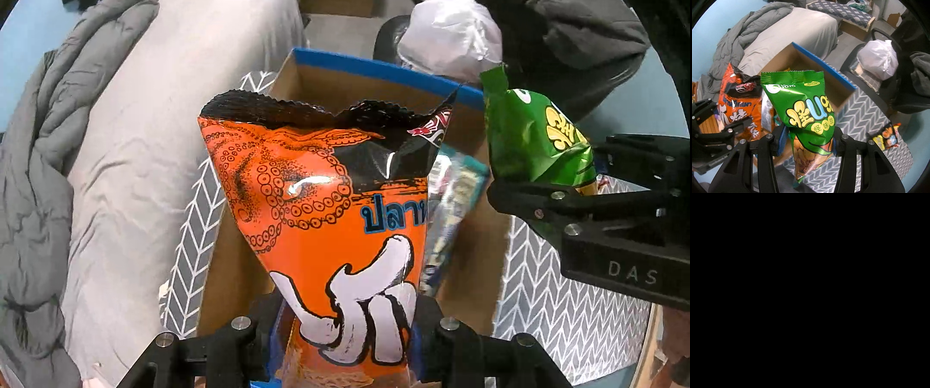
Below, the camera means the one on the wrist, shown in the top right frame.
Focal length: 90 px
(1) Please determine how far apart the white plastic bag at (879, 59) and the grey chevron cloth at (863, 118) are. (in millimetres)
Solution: 348 millimetres
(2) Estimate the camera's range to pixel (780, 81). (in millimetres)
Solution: 86 millimetres
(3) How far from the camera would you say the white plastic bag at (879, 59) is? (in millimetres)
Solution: 343 millimetres
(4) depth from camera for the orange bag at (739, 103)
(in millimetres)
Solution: 104 millimetres
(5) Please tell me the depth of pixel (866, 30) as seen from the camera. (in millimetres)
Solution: 801 millimetres
